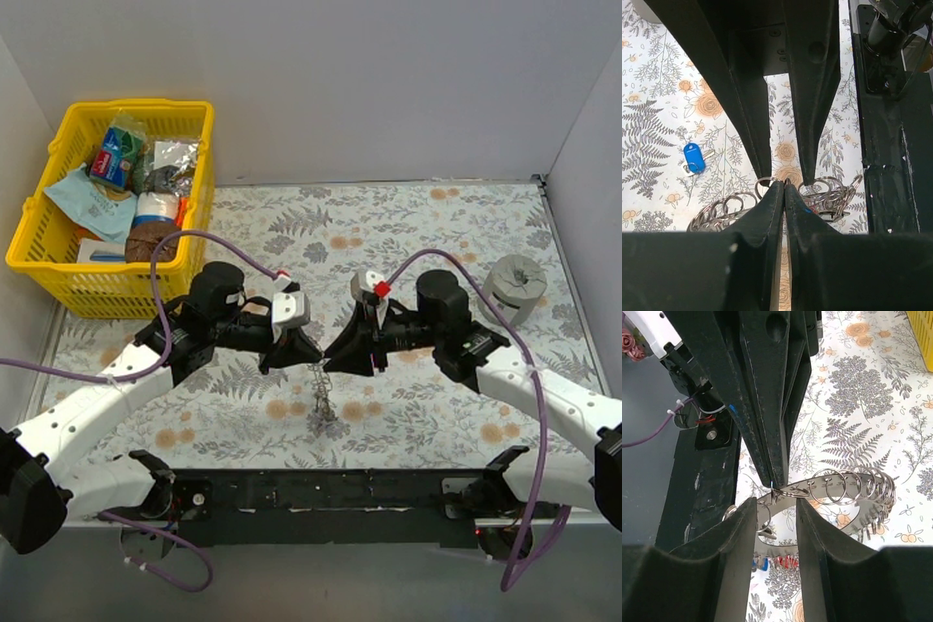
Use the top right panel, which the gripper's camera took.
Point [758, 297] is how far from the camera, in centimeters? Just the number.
5.3
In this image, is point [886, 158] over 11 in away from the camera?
Yes.
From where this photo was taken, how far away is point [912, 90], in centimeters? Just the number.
42.0
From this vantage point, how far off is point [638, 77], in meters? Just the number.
0.419
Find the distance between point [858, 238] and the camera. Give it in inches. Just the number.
1.3
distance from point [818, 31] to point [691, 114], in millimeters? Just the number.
329
